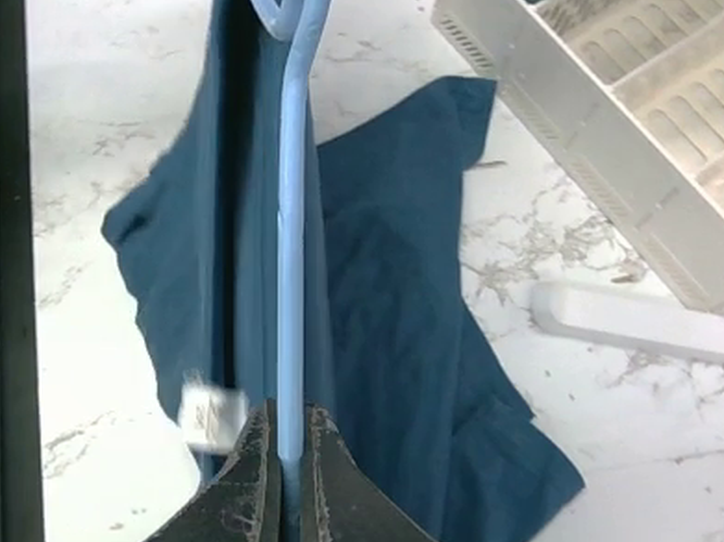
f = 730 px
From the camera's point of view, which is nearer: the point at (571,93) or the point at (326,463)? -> point at (326,463)
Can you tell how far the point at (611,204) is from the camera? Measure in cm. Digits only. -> 56.7
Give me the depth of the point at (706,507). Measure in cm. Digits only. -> 50.1
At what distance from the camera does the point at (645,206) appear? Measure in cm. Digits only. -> 53.8
